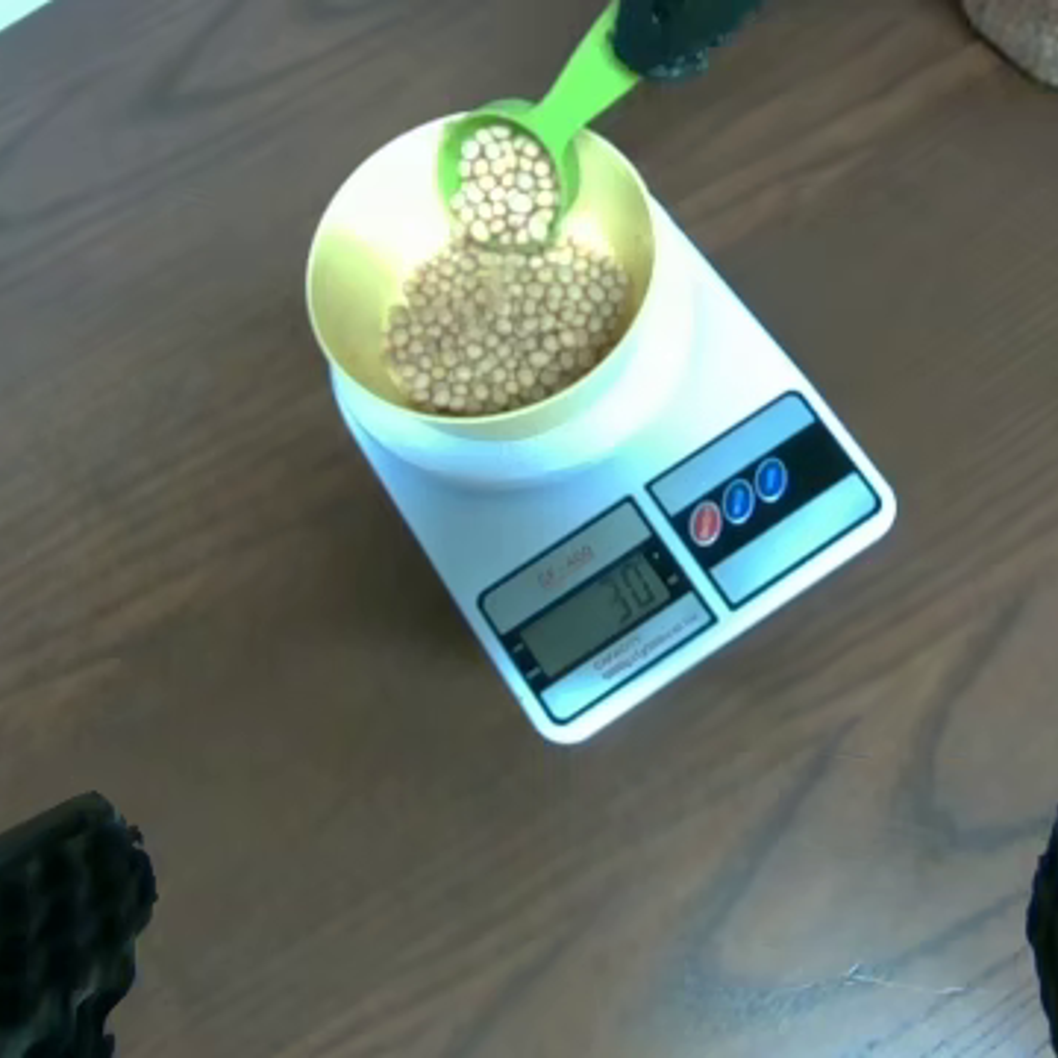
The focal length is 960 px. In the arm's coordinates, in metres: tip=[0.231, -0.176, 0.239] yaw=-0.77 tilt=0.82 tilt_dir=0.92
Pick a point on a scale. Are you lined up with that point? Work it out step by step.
Scale: pixel (662, 574)
Going straight down, the gripper lands at: (679, 882)
Error right in the picture ≈ -0.003 m
Error up in the picture ≈ 0.103 m
Picture right, in the arm's axes = (cos(yaw), sin(yaw)) = (cos(-0.77), sin(-0.77)) = (0.718, -0.696)
Picture up, in the arm's axes = (-sin(yaw), cos(yaw)) = (0.696, 0.718)
Move = error right × picture right + error up × picture up = -0.003 × (0.718, -0.696) + 0.103 × (0.696, 0.718) = (0.070, 0.076) m
New position = tip + move = (0.231, -0.176) + (0.070, 0.076) = (0.301, -0.100) m
Distance to move = √(0.070² + 0.076²) = 0.103 m
Lined up (within 0.02 m)? 0.103 ≥ 0.02, so no
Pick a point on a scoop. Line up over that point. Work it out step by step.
Scoop: pixel (512, 177)
Going straight down, the gripper lands at: (679, 882)
Error right in the picture ≈ -0.046 m
Error up in the picture ≈ 0.213 m
Picture right, in the arm's axes = (cos(yaw), sin(yaw)) = (cos(-0.77), sin(-0.77)) = (0.718, -0.696)
Picture up, in the arm's axes = (-sin(yaw), cos(yaw)) = (0.696, 0.718)
Move = error right × picture right + error up × picture up = -0.046 × (0.718, -0.696) + 0.213 × (0.696, 0.718) = (0.115, 0.185) m
New position = tip + move = (0.231, -0.176) + (0.115, 0.185) = (0.346, 0.009) m
Distance to move = √(0.115² + 0.185²) = 0.218 m
Lined up before the move (within 0.02 m)? 0.218 ≥ 0.02, so no
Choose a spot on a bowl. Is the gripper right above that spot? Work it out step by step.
Bowl: pixel (351, 239)
Going straight down, the gripper lands at: (679, 882)
Error right in the picture ≈ -0.108 m
Error up in the picture ≈ 0.211 m
Picture right, in the arm's axes = (cos(yaw), sin(yaw)) = (cos(-0.77), sin(-0.77)) = (0.718, -0.696)
Picture up, in the arm's axes = (-sin(yaw), cos(yaw)) = (0.696, 0.718)
Move = error right × picture right + error up × picture up = -0.108 × (0.718, -0.696) + 0.211 × (0.696, 0.718) = (0.069, 0.227) m
New position = tip + move = (0.231, -0.176) + (0.069, 0.227) = (0.300, 0.051) m
Distance to move = √(0.069² + 0.227²) = 0.237 m
Lined up (within 0.02 m)? 0.237 ≥ 0.02, so no
